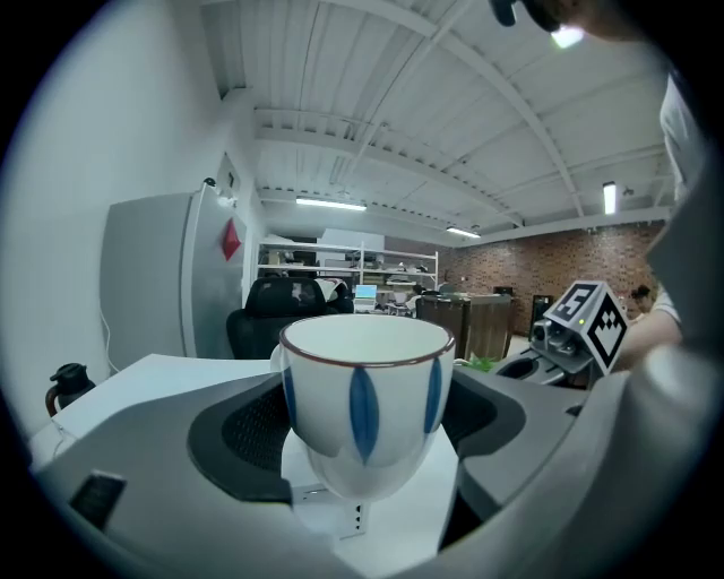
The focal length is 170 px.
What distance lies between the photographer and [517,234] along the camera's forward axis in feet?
10.972

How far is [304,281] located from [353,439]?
2.475ft

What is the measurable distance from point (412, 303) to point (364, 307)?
934 millimetres

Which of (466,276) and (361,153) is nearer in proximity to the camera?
(361,153)

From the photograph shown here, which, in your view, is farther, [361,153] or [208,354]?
[361,153]

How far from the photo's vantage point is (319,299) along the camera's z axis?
2.527 ft

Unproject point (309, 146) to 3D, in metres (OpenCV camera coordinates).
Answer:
(-0.608, -1.598, 1.572)

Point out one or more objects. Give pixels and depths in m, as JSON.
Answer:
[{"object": "blue-striped cup", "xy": [364, 396], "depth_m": 0.058}]

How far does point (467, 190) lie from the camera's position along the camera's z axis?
2.360 meters

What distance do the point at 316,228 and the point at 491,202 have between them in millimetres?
3838

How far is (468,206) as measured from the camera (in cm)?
313.4

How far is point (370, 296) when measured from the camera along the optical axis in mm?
2755

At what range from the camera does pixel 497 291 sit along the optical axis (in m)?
3.586

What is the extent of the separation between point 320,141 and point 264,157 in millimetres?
965

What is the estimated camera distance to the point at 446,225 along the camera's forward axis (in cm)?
422.2

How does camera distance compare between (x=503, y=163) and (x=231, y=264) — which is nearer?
(x=231, y=264)

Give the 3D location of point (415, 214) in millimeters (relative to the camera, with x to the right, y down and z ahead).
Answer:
(1283, -1758, 3862)

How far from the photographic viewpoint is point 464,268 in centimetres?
503.2
